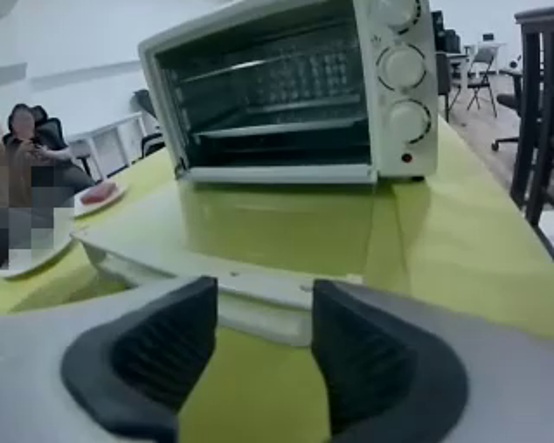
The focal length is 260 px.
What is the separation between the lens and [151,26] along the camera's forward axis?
2963 millimetres

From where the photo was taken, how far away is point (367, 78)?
0.26 meters

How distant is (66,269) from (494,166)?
2403 millimetres

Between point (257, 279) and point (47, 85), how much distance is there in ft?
11.11

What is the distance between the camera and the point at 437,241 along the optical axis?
0.793ft

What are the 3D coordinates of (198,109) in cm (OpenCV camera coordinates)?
(-15.1, -20.7, 44.7)

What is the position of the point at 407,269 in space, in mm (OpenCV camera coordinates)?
(114, 46, 225)

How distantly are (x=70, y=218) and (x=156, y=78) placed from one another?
31.9 centimetres

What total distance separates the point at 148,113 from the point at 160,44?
3606 millimetres

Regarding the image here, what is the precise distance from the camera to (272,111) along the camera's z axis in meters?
0.56

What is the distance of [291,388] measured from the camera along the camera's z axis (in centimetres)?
16.7

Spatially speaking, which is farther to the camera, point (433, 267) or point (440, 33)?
point (440, 33)

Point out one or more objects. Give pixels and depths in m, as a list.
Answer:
- handle (267, 314): 0.203 m

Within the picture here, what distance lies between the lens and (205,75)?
437 millimetres

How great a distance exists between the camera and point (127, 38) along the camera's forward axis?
2.69m

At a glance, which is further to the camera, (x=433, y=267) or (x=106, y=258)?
(x=106, y=258)

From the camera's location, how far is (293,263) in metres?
0.26
